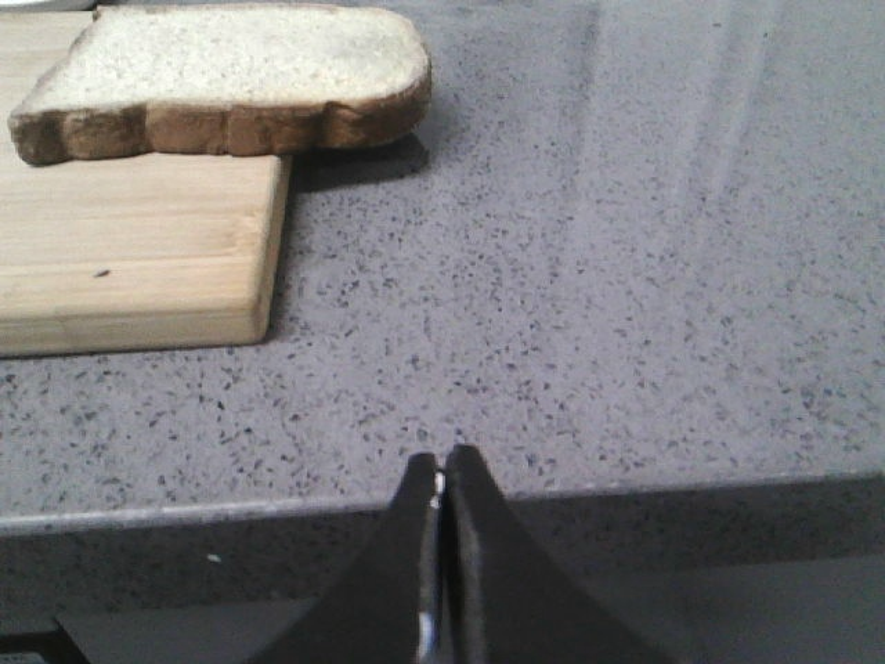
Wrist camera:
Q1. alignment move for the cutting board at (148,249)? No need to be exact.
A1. 86 millimeters to the left and 20 millimeters up

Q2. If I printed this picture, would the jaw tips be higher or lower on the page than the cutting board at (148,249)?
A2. lower

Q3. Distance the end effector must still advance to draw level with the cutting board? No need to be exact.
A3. 90 millimeters

